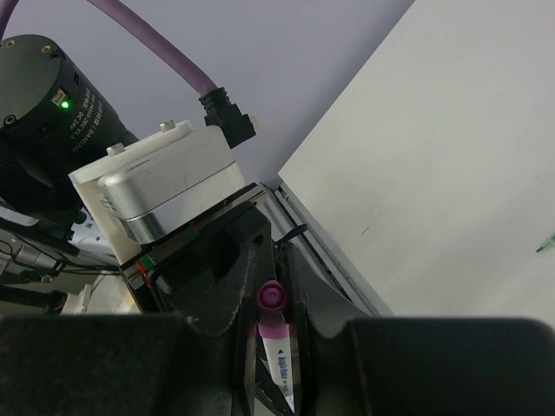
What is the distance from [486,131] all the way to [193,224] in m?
0.367

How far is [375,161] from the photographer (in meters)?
0.501

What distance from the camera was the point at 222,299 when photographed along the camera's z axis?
3.54 inches

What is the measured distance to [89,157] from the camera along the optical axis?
0.170 metres

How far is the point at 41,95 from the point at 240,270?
110mm

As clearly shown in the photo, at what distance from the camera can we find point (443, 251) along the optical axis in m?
0.363

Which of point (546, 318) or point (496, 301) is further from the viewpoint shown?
point (496, 301)

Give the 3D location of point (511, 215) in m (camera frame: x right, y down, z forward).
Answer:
(0.222, 0.007, 0.329)

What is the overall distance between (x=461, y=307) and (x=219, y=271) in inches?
10.28

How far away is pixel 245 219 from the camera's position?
0.164 metres

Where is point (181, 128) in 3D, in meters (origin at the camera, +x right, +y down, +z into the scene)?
(-0.030, -0.025, 0.109)

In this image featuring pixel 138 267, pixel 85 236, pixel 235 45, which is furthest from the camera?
pixel 235 45

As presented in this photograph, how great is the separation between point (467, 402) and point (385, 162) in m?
0.483

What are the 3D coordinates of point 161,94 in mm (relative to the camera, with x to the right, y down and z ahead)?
(-197, -193, 593)

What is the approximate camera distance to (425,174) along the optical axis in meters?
0.426

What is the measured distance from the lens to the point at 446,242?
366 millimetres

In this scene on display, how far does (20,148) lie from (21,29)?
489mm

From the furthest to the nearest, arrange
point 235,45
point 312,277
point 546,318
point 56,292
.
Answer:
point 56,292
point 235,45
point 546,318
point 312,277

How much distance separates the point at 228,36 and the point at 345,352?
0.628 m

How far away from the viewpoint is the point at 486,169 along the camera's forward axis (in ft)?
1.209

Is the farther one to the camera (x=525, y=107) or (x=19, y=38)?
(x=525, y=107)

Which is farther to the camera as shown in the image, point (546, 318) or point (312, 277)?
point (546, 318)

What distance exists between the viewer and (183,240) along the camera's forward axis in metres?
0.153
